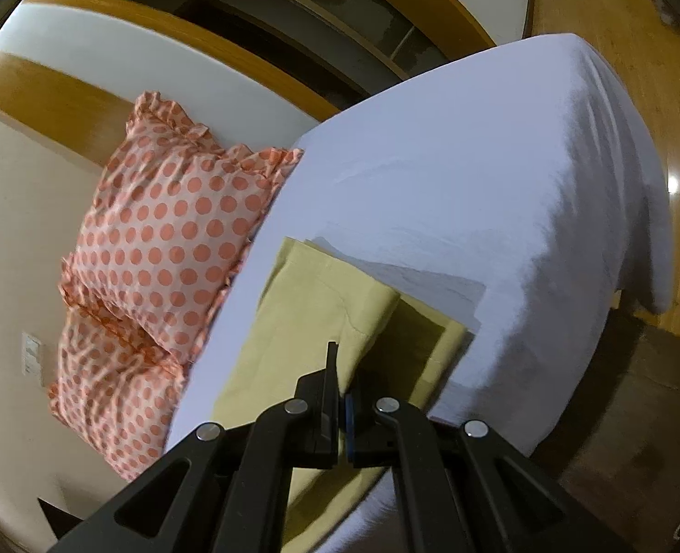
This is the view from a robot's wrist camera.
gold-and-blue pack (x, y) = no gold-and-blue pack in this image
